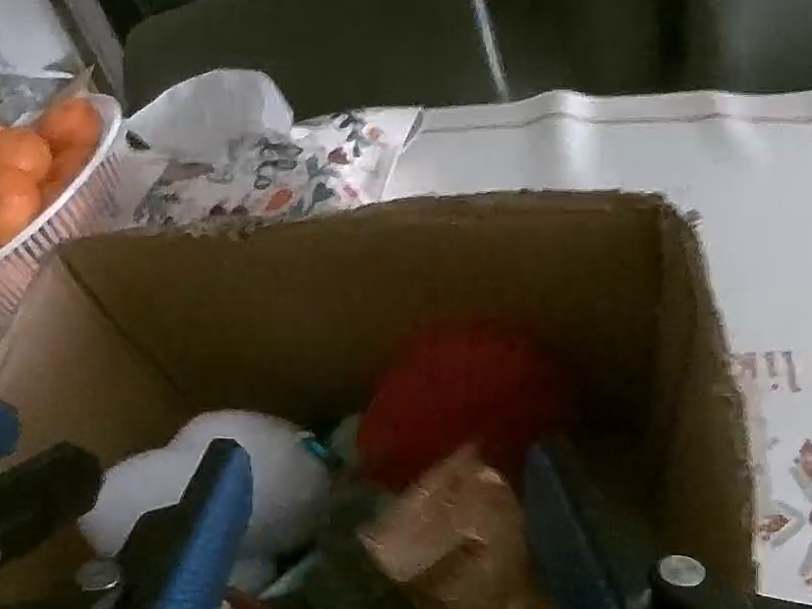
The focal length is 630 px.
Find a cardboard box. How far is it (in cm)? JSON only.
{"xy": [134, 332], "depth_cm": 26.6}
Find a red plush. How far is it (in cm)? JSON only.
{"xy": [486, 387], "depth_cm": 20.1}
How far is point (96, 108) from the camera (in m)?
0.547
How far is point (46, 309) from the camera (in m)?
0.224
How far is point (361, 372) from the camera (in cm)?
25.3
